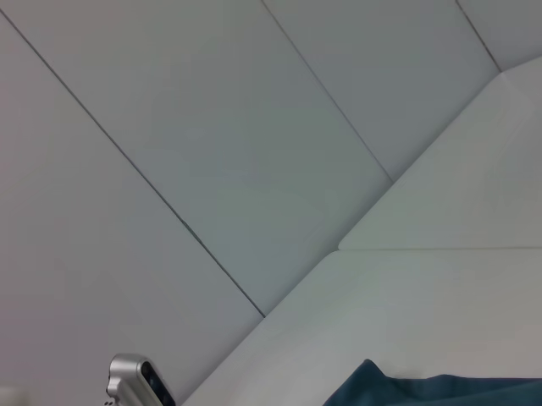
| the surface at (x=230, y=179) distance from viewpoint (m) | 0.933 |
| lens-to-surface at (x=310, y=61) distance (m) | 1.035 |
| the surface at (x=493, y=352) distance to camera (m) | 0.471 |
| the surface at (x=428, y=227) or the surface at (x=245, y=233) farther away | surface at (x=245, y=233) |
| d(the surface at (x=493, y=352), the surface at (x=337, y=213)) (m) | 0.557 |
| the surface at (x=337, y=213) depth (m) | 1.010 |
